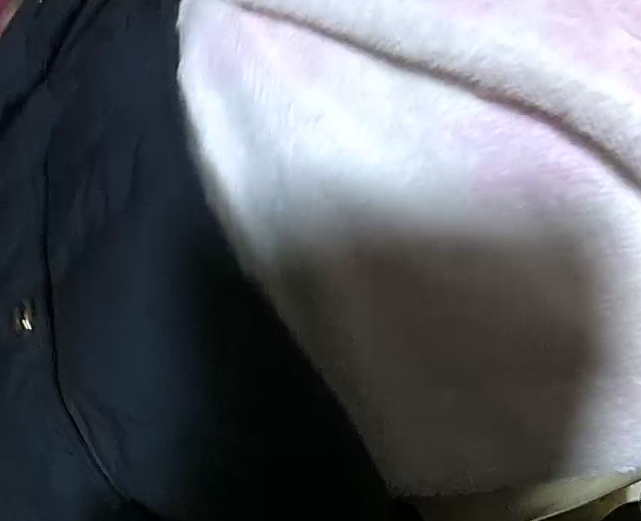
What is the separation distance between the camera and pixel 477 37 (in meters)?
0.09

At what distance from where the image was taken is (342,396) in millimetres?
102

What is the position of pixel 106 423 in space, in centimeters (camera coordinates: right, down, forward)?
(-5.9, 4.3, 11.1)

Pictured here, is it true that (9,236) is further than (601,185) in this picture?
Yes

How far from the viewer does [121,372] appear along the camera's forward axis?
0.11 m

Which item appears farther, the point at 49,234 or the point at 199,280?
the point at 49,234

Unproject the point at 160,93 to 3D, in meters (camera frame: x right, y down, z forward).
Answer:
(-0.048, -0.056, 0.135)

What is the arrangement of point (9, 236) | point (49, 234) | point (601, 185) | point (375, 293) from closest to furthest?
point (601, 185)
point (375, 293)
point (49, 234)
point (9, 236)

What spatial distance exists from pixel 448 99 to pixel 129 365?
102 mm

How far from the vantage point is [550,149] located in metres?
0.09

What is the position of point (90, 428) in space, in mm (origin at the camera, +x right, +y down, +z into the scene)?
(-67, 46, 114)

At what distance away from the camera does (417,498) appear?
0.10 metres

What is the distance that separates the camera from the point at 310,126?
0.11 meters

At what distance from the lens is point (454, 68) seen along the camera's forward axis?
95 mm

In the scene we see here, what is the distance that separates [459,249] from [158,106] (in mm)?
98

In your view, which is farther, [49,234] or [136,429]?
[49,234]

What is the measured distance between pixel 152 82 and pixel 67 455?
4.98 inches

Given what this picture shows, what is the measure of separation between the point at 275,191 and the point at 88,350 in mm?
69

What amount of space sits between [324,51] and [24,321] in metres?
0.13

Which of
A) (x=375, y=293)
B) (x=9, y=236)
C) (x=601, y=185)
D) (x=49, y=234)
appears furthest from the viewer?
(x=9, y=236)

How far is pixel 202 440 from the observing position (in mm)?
99

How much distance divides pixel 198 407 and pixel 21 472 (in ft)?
0.34

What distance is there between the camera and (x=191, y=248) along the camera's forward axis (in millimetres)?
109
